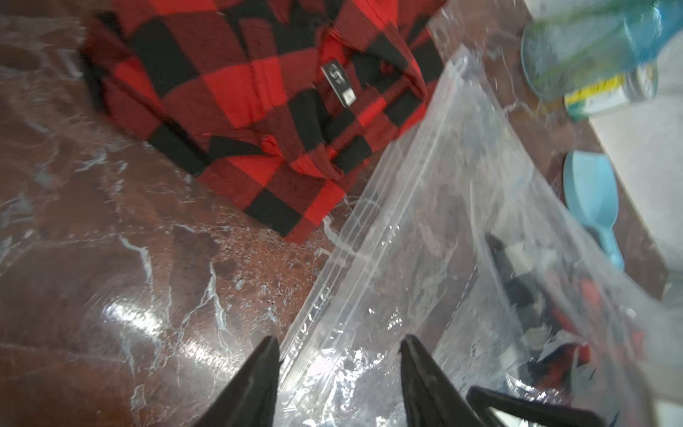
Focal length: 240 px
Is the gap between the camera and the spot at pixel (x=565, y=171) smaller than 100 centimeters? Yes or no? Yes
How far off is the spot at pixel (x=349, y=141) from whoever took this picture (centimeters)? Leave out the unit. 22.0
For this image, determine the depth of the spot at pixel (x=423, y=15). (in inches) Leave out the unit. 9.8
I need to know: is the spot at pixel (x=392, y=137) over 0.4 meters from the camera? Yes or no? No
